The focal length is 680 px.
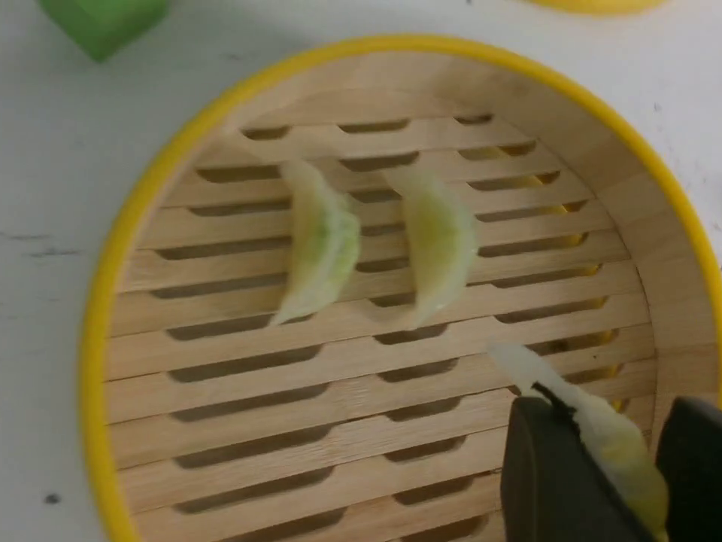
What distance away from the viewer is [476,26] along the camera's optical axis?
348 millimetres

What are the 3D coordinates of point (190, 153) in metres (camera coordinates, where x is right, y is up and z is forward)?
(-0.055, 0.038, 0.218)

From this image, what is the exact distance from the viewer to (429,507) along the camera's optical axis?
0.787 feet

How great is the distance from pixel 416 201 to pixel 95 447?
14.2cm

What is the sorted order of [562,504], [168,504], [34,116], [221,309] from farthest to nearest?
[34,116], [221,309], [168,504], [562,504]

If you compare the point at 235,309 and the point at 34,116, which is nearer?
the point at 235,309

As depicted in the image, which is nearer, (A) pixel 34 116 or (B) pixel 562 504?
(B) pixel 562 504

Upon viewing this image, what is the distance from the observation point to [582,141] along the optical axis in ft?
0.893

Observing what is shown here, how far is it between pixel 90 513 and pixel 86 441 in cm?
6.6

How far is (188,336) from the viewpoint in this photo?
0.763ft

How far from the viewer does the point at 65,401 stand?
0.243m

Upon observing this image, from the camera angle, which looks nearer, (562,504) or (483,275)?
(562,504)

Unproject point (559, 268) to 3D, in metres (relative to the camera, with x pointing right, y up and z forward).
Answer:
(0.081, 0.001, 0.279)

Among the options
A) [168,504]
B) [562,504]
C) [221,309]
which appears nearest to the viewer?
[562,504]

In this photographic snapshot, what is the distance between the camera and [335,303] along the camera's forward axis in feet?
0.824

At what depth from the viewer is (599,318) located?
280 millimetres

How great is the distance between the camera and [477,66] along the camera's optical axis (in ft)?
0.859

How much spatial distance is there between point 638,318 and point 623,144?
0.070m

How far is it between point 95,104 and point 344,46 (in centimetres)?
10.8

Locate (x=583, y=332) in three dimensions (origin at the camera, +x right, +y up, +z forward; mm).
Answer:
(90, -25, 278)

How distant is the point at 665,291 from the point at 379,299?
0.113 m

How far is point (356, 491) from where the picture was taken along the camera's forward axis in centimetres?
23.0

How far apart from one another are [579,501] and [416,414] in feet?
0.533
